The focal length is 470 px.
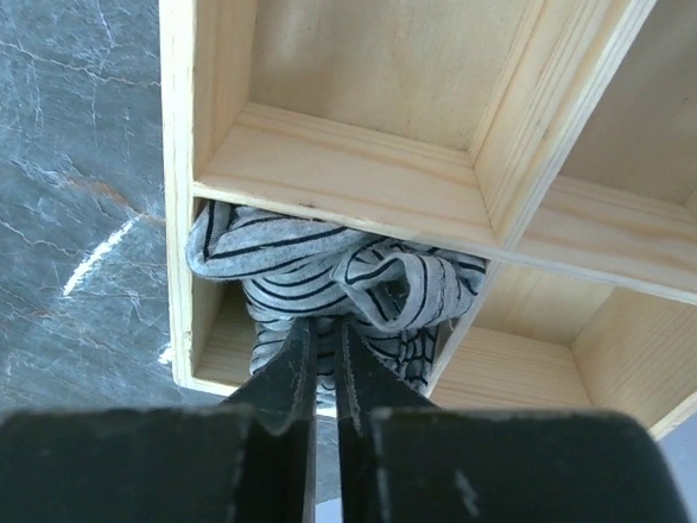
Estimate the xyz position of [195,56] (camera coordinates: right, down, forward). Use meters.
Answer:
(-0.029, -0.038, 0.085)

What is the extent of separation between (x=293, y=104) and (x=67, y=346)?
18.2 cm

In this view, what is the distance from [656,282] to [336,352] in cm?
8.0

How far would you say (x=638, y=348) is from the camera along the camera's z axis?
155 millimetres

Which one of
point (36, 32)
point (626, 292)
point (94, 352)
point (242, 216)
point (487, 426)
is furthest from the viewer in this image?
point (94, 352)

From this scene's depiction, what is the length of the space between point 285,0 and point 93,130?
81mm

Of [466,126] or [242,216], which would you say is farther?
[466,126]

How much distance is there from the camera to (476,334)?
186mm

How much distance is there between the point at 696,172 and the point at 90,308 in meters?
0.243

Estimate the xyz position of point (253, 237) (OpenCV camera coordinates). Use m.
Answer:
(-0.022, -0.006, 0.106)

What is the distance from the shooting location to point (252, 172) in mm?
110

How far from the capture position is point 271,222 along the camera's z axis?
0.106 m

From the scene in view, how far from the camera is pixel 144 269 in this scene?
0.635 feet

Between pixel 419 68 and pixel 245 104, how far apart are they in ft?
0.169

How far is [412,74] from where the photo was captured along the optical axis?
0.435 feet

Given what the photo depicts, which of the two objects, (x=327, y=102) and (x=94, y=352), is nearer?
(x=327, y=102)

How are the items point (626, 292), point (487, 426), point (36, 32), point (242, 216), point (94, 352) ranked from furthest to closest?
1. point (94, 352)
2. point (626, 292)
3. point (36, 32)
4. point (242, 216)
5. point (487, 426)

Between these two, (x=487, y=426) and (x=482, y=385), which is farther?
(x=482, y=385)

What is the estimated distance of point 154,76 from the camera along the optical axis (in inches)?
5.56

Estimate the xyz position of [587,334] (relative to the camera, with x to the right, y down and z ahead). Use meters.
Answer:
(0.092, 0.028, 0.182)

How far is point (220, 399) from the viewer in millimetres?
253

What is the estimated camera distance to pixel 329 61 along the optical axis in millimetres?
133

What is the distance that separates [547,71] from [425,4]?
0.040 metres
